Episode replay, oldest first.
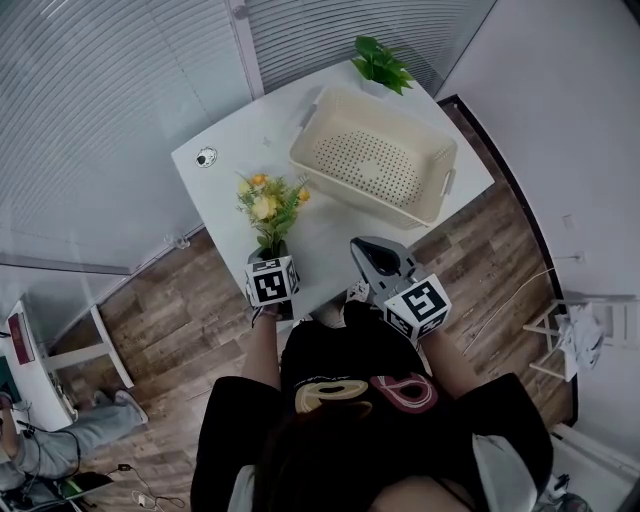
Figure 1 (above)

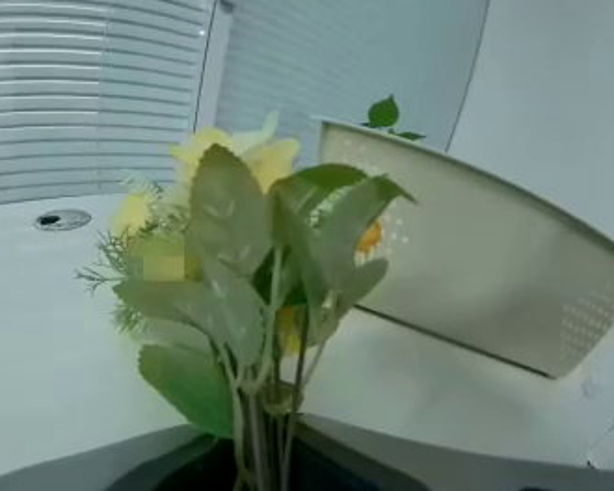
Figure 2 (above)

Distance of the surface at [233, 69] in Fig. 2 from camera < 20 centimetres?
nope
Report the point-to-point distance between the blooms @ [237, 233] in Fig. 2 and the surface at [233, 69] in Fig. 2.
47.4 centimetres
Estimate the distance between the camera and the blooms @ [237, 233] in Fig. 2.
8.7 centimetres
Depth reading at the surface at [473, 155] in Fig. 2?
118.2 centimetres
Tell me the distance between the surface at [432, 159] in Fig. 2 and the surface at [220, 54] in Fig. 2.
38.9 centimetres
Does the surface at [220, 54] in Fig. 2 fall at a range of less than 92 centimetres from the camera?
yep
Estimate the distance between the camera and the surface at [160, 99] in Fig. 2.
38.1 centimetres
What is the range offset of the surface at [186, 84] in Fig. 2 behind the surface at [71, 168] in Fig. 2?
7.4 centimetres
